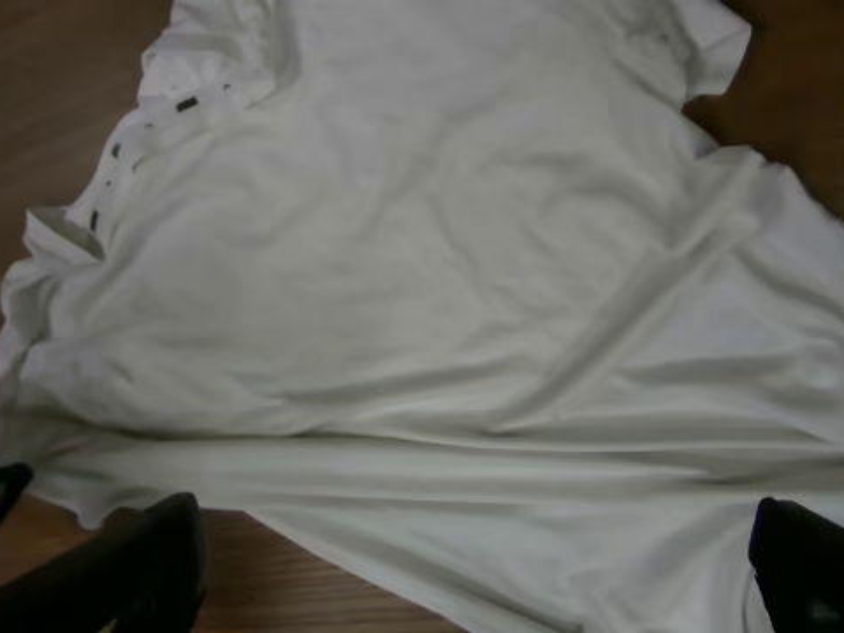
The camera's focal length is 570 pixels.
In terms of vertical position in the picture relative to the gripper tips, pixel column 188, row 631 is further down.
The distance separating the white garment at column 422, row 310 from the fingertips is 10.2 inches.
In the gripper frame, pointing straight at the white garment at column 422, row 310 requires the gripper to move down.
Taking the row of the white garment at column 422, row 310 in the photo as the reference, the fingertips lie below it.
